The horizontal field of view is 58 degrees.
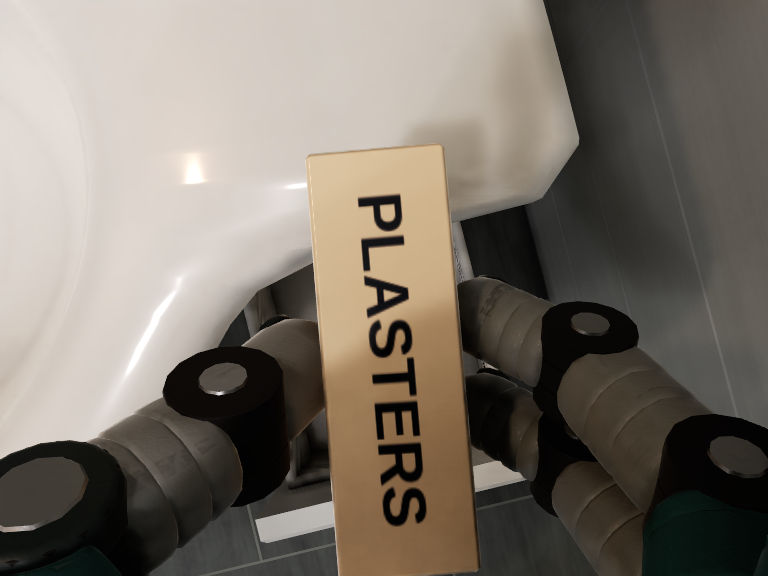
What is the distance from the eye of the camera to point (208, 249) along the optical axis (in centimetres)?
25.1

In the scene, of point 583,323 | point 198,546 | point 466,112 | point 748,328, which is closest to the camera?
point 583,323

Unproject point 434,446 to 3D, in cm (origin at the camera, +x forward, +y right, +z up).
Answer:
(11.9, 0.9, -2.7)

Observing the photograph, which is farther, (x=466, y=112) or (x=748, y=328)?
(x=748, y=328)

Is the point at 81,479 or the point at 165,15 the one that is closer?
the point at 81,479

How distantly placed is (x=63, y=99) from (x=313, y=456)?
1.121 feet

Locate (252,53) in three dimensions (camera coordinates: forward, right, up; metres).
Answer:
(0.252, -0.048, 0.086)

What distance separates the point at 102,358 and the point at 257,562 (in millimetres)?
1001

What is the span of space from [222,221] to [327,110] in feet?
0.18

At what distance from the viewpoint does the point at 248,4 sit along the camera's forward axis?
9.92 inches

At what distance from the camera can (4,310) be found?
37.6cm

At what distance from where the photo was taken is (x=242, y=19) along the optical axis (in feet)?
0.83

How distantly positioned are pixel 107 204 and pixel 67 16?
2.82 inches

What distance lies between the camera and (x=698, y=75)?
46.0 centimetres

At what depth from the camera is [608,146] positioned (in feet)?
2.20

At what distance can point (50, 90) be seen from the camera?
1.096 ft

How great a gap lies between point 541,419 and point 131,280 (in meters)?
0.17

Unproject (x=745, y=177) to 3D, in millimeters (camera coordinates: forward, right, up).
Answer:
(434, 227, 69)

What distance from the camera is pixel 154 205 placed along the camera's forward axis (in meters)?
0.25

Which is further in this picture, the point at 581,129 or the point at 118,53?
the point at 581,129

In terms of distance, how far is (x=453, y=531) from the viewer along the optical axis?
118mm

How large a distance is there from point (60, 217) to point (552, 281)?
0.84 metres

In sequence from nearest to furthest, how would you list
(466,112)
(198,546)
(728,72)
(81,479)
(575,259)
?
1. (81,479)
2. (466,112)
3. (728,72)
4. (575,259)
5. (198,546)
